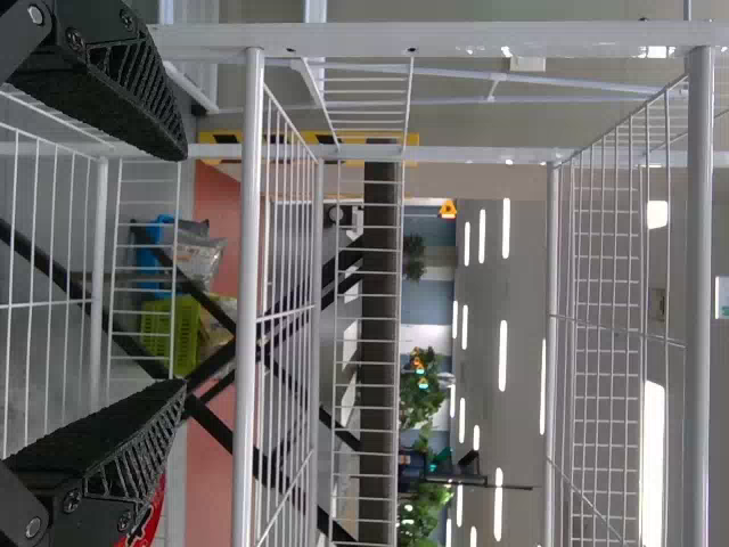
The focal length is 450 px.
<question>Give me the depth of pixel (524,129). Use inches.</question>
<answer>59.2</answer>
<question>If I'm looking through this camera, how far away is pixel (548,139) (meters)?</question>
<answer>1.495</answer>
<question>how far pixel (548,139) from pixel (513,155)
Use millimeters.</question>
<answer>1120</answer>
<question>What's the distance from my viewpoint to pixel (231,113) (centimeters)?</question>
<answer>163.6</answer>
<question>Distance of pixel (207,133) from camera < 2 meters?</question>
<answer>Yes</answer>
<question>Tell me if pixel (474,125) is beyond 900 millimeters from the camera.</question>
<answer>Yes</answer>
